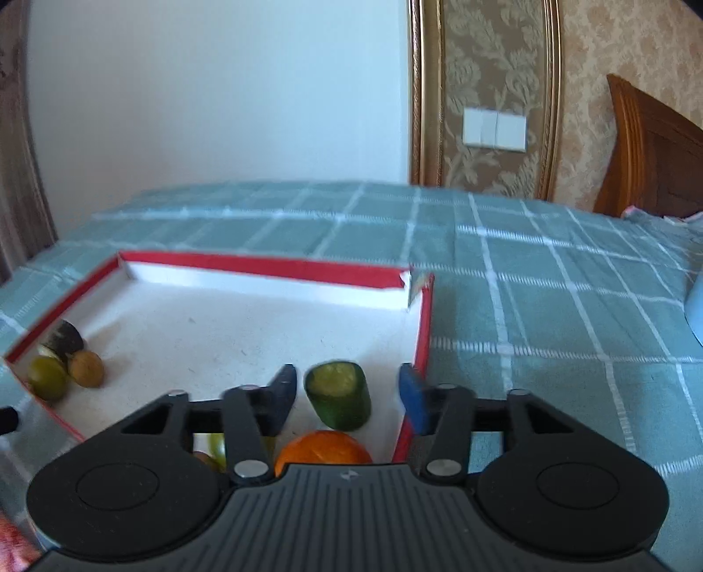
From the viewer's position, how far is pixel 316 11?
22.58 inches

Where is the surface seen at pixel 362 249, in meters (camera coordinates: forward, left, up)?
(0.352, -0.015, 0.048)

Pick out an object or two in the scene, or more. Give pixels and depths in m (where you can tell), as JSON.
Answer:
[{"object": "wooden headboard", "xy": [654, 148]}, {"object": "white floor", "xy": [249, 323], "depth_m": 0.249}]

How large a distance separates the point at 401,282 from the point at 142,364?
209 millimetres

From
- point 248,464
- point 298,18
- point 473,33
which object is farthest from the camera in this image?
point 298,18

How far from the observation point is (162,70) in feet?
2.029

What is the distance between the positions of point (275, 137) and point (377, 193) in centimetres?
41.2

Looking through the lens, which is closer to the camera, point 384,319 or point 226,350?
point 226,350

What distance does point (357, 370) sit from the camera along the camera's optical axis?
16.7 centimetres

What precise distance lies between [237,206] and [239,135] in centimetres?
37.7

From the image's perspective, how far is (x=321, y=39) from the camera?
618 millimetres

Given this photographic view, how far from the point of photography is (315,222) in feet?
1.372

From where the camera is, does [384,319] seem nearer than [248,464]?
No

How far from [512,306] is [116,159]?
1034 mm

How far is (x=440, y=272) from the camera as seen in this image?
30.7 cm

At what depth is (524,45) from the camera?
543 millimetres

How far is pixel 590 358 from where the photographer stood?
199mm

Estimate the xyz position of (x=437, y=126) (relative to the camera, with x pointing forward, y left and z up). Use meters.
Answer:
(0.665, -0.204, 0.380)
